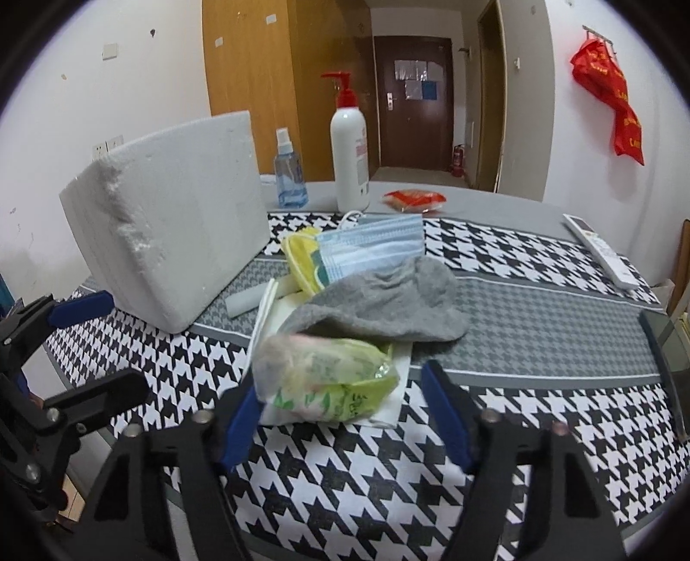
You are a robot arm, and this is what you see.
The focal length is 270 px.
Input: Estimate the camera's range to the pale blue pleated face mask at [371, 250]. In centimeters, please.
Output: Roughly 20.1 cm.
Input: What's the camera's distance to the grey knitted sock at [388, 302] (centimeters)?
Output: It's about 18.1 cm away.
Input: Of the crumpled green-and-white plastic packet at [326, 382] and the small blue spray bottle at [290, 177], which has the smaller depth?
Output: the crumpled green-and-white plastic packet
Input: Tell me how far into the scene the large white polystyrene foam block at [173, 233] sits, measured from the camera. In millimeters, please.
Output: The camera is 169 mm from the large white polystyrene foam block at [173, 233].
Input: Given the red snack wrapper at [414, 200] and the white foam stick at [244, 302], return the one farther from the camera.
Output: The red snack wrapper is further.
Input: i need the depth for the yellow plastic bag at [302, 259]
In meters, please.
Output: Depth: 0.202 m.
